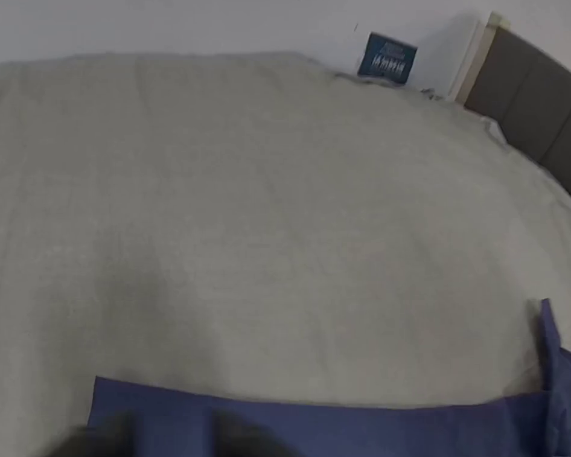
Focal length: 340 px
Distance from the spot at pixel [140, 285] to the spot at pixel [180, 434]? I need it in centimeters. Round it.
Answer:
~11 cm
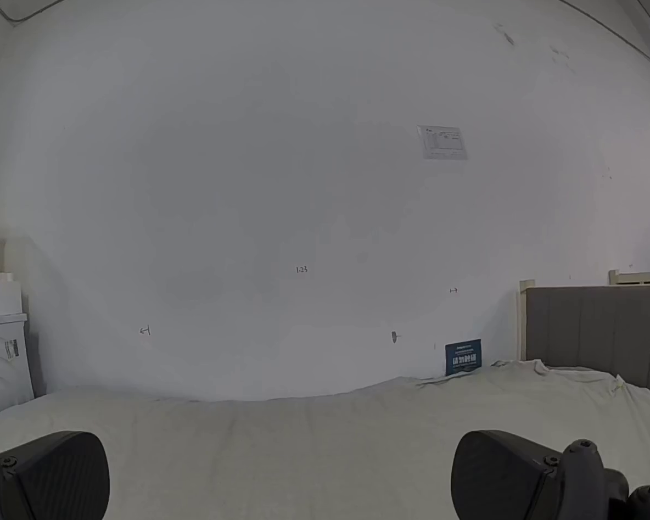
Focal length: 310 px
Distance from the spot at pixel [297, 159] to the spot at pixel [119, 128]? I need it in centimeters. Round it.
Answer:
~85 cm
